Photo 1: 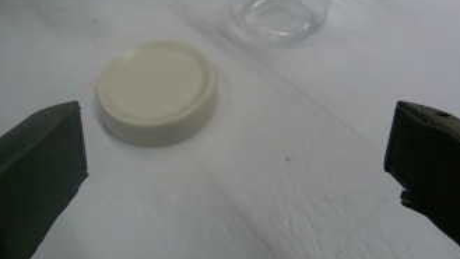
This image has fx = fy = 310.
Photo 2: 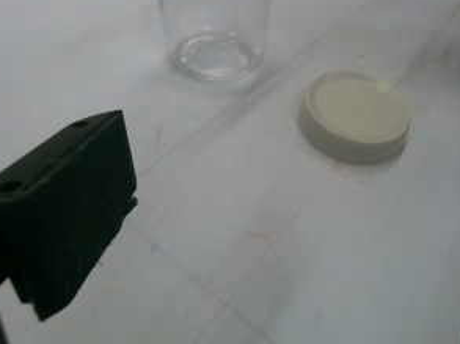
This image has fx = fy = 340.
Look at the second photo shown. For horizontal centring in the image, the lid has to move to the left.
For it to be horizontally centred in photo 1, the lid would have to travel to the right.
